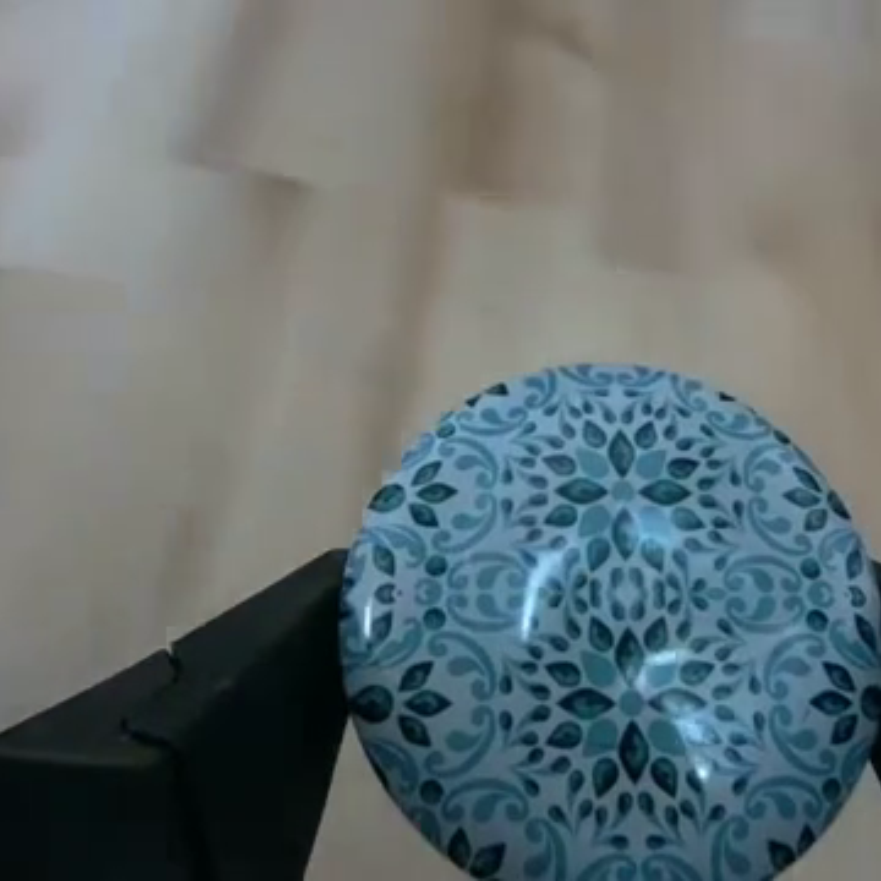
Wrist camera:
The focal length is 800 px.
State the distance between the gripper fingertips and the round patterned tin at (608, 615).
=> 2.8 centimeters.
